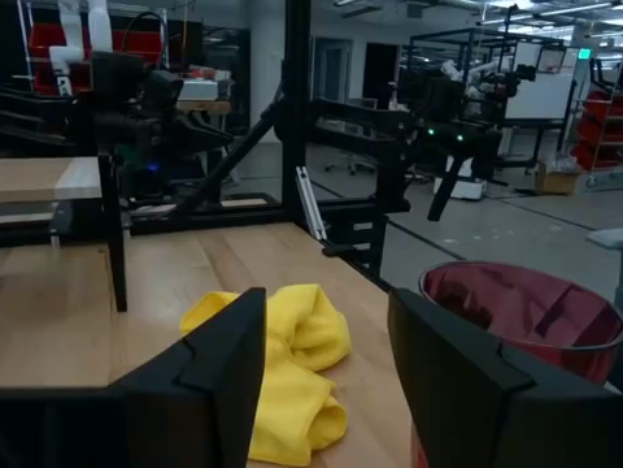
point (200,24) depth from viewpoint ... 167.0 inches
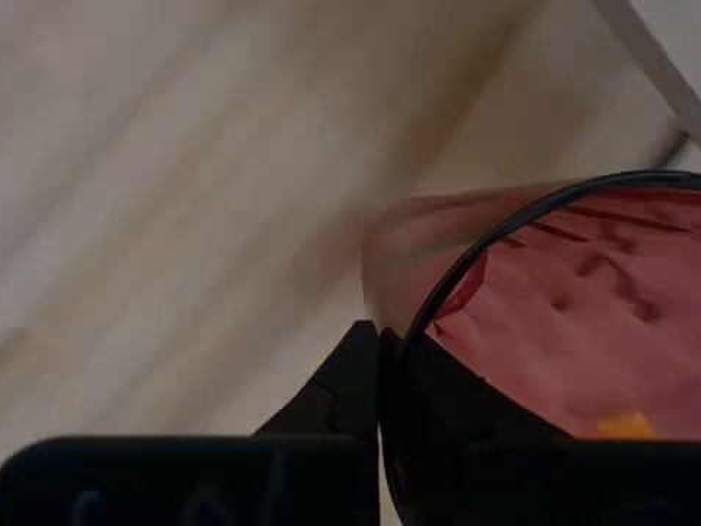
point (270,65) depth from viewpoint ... 10.6 inches
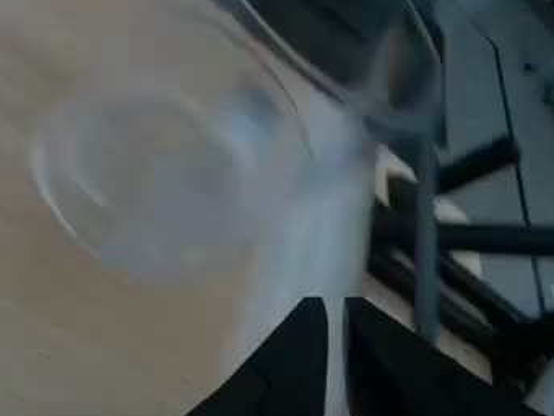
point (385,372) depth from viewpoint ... 2.8 inches
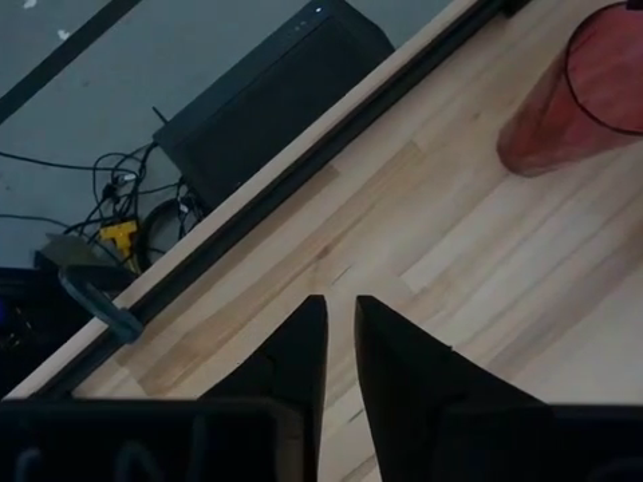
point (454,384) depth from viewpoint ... 2.5 inches
